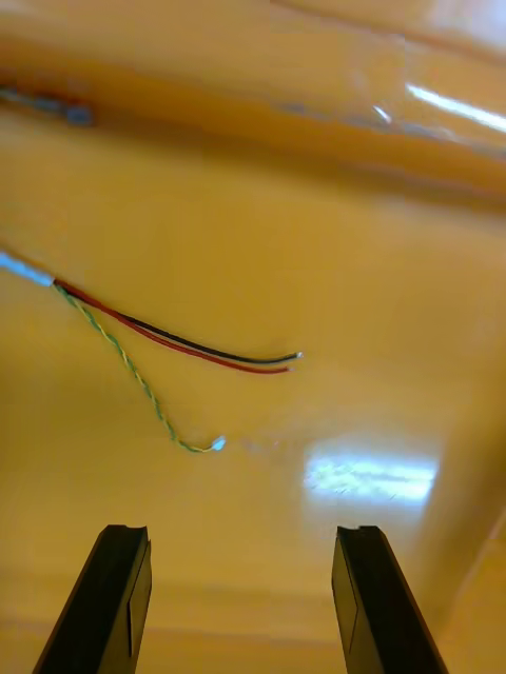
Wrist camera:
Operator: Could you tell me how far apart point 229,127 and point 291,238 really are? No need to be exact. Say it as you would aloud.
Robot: four centimetres
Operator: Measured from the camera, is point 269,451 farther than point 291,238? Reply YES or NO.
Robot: YES
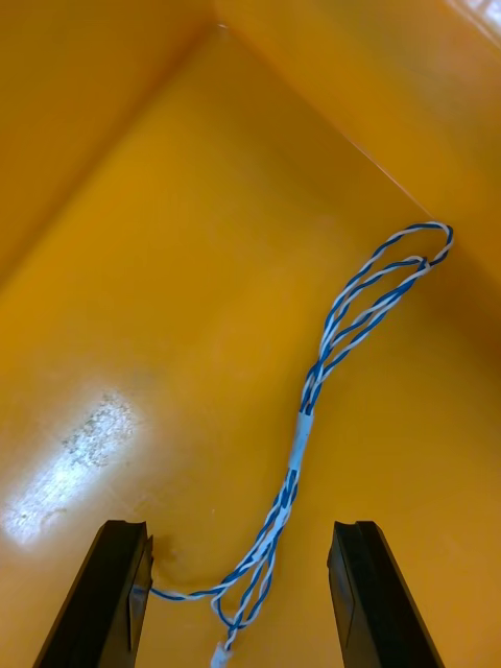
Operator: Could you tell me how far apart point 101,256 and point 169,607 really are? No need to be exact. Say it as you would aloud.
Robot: fourteen centimetres
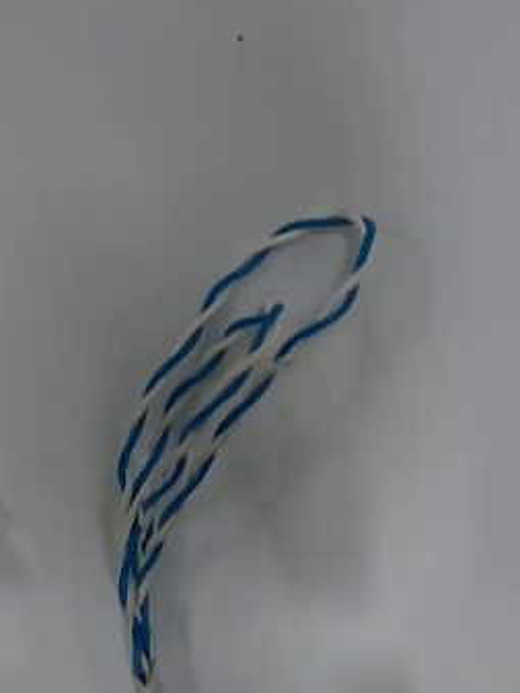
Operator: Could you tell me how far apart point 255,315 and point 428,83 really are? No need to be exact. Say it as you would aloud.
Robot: four centimetres
